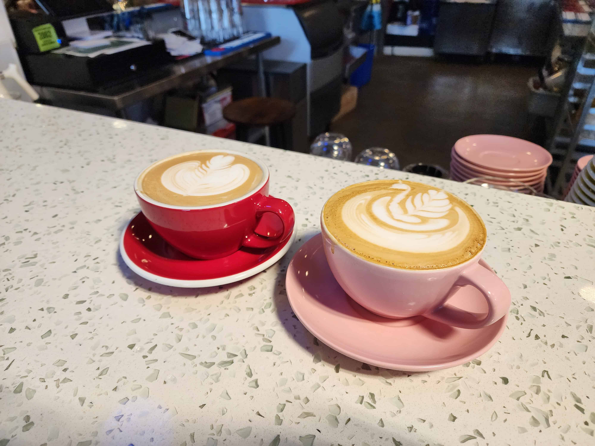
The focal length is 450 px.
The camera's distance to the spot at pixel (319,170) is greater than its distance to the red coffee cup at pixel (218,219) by 19.5 centimetres.
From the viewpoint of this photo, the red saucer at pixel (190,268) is 38.4 centimetres away.
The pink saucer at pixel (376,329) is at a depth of 32.6 centimetres.
